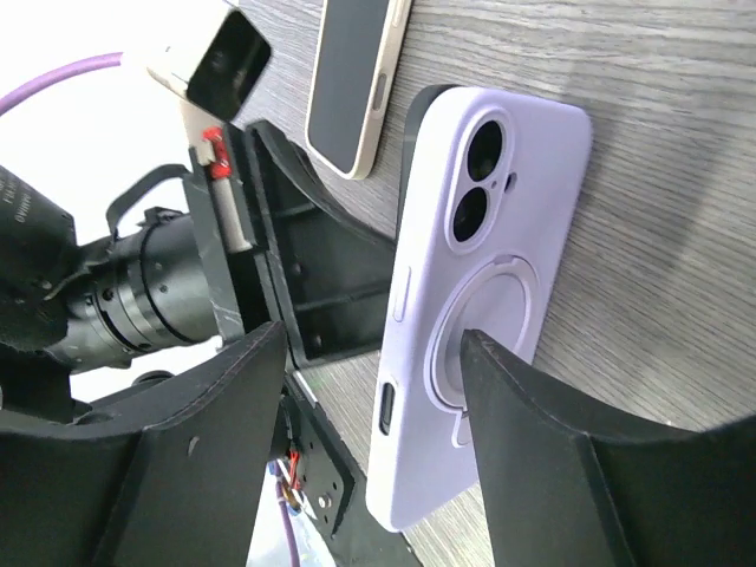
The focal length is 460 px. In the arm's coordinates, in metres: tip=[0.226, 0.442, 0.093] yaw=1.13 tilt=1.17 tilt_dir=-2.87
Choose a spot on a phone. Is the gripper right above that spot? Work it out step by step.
Phone: at (500, 156)
Going straight down, the gripper lands at: (526, 317)
Offset right in the image ≈ 0.035 m, after correcting for the viewing angle (in raw pixels, the point is left of the landing spot)
Offset up in the image ≈ 0.054 m
Image right, in the arm's axes = (cos(yaw), sin(yaw)) = (cos(1.13), sin(1.13)) = (0.427, 0.904)
Image up, in the arm's axes = (-sin(yaw), cos(yaw)) = (-0.904, 0.427)
Move = offset right × image right + offset up × image up = 0.035 × (0.427, 0.904) + 0.054 × (-0.904, 0.427) = (-0.034, 0.055) m
Goal = tip + move = (0.226, 0.442) + (-0.034, 0.055) = (0.192, 0.497) m
Length of the move = √((-0.034)² + 0.055²) = 0.065 m
Lined up (within 0.02 m)? 0.065 ≥ 0.02, so no
